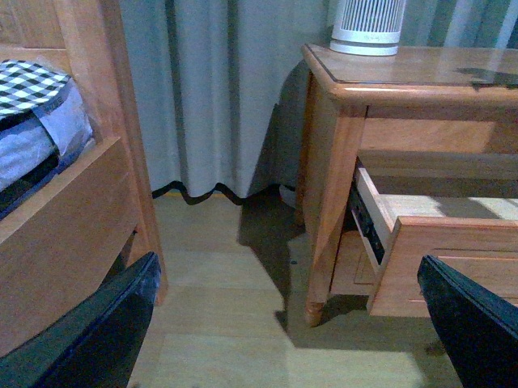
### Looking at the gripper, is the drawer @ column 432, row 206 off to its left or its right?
That's right.

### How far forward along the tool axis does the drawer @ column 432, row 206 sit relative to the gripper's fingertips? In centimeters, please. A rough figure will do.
It's 28cm.

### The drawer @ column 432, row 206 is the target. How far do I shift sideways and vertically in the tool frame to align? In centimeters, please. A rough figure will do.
Move 22cm to the right and 15cm down.

